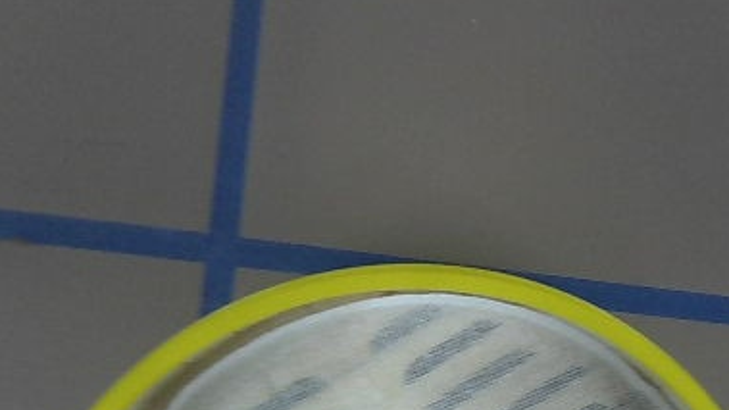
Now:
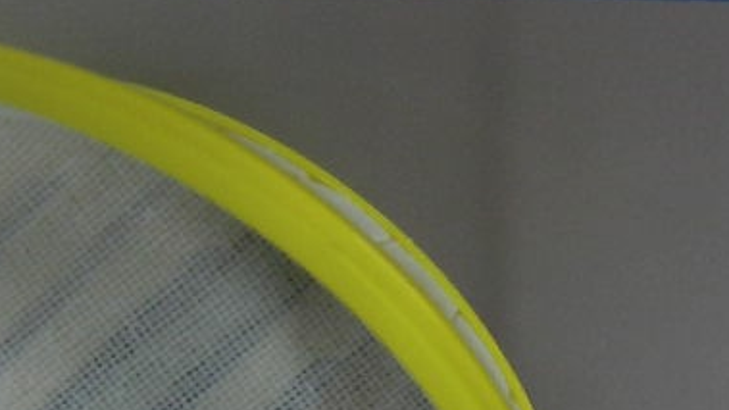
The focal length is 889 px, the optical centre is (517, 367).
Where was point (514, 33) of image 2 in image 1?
[679, 345]
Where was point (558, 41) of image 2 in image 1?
[709, 353]
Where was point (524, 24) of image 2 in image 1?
[686, 339]
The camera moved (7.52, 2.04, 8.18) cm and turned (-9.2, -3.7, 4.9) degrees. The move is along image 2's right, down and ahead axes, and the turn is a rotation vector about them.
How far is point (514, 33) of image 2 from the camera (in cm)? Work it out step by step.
In image 1: (679, 345)
Lens distortion: small
Without the rotation = (679, 345) rotated by (9.2, 3.7, -4.9) degrees = (734, 182)
Shift in x = 734 − 514 = 220 px
Pixels from centre = 734 − 517 = 217 px
Depth = (focal length × move right − pixels from centre × move ahead) ÷ shift = (889 × 7.52 − 217 × 8.18) ÷ 220 = (6685.28 − 1775.06) ÷ 220 = 4910.22 ÷ 220 = 22.3 cm
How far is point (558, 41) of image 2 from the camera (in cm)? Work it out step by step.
In image 1: (709, 353)
Lens distortion: small
Without the rotation = (709, 353) rotated by (9.2, 3.7, -4.9) degrees = (766, 188)
Shift in x = 766 − 558 = 208 px
Pixels from centre = 766 − 517 = 249 px
Depth = (focal length × move right − pixels from centre × move ahead) ÷ shift = (889 × 7.52 − 249 × 8.18) ÷ 208 = (6685.28 − 2036.82) ÷ 208 = 4648.46 ÷ 208 = 22.3 cm
